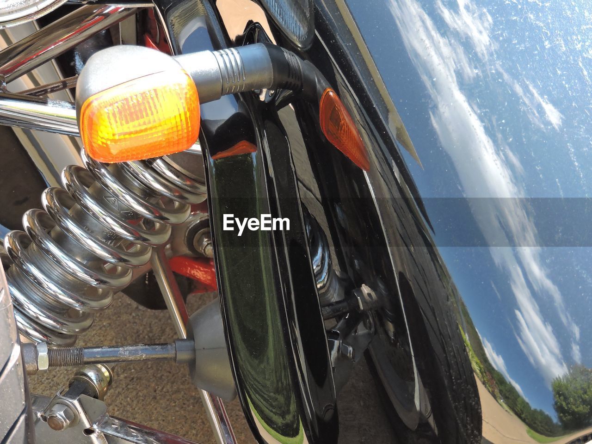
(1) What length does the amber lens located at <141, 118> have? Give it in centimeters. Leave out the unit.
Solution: 7.0
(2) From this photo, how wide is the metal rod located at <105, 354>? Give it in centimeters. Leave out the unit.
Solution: 1.3
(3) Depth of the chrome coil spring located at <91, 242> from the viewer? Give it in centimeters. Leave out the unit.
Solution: 71.9
